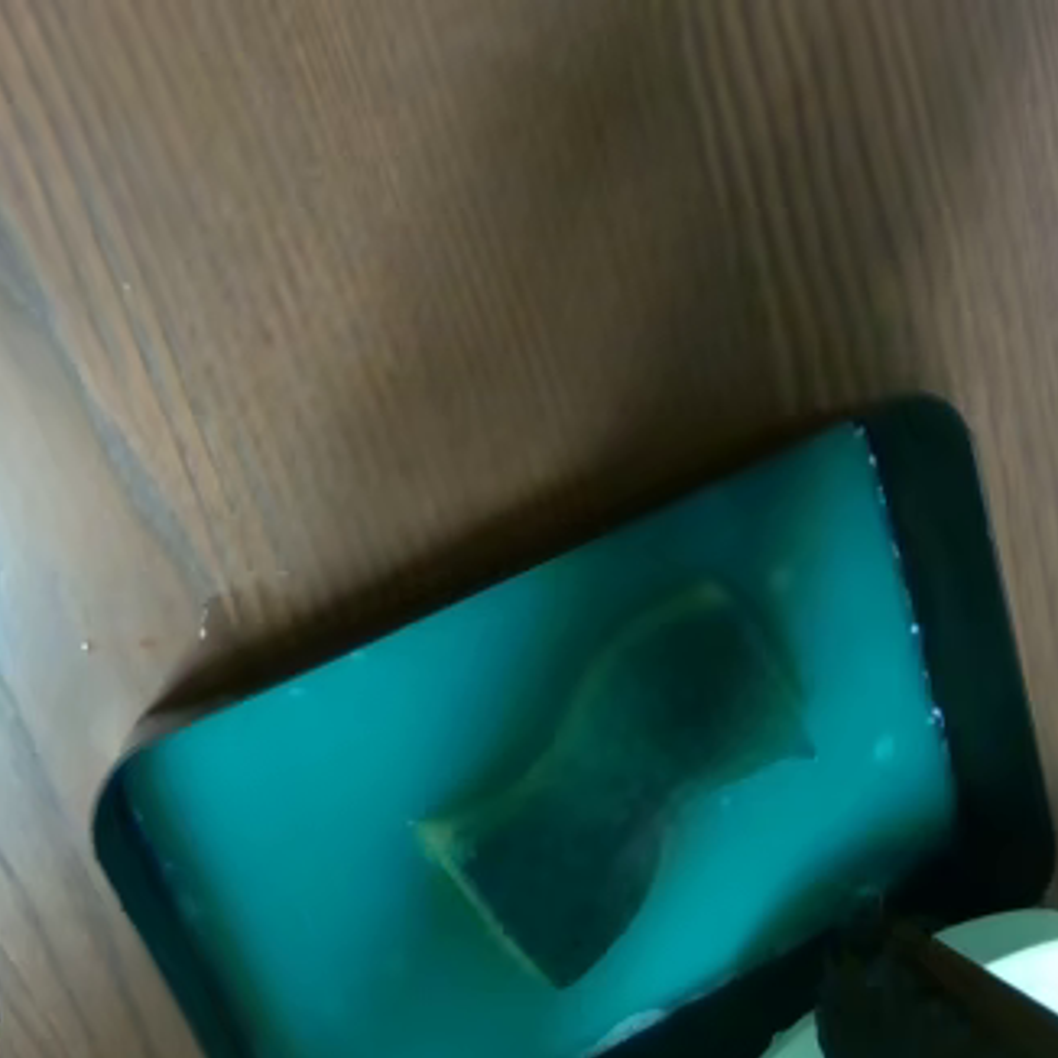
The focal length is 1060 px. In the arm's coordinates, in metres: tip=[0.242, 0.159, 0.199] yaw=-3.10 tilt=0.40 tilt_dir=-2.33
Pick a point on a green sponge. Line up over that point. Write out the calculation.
Green sponge: at (683, 712)
Going straight down, the gripper lands at: (182, 571)
Gap right in the picture ≈ 0.142 m
Gap up in the picture ≈ -0.043 m
Picture right, in the arm's axes = (cos(yaw), sin(yaw)) = (cos(-3.10), sin(-3.10)) = (-0.999, -0.042)
Picture up, in the arm's axes = (-sin(yaw), cos(yaw)) = (0.042, -0.999)
Move = gap right · picture right + gap up · picture up = 0.142 · (-0.999, -0.042) + (-0.043) · (0.042, -0.999) = (-0.144, 0.037) m
Goal = tip + move = (0.242, 0.159) + (-0.144, 0.037) = (0.098, 0.196) m
Length of the move = √((-0.144)² + 0.037²) = 0.149 m
Lined up before the move (within 0.02 m)? 0.149 ≥ 0.02, so no
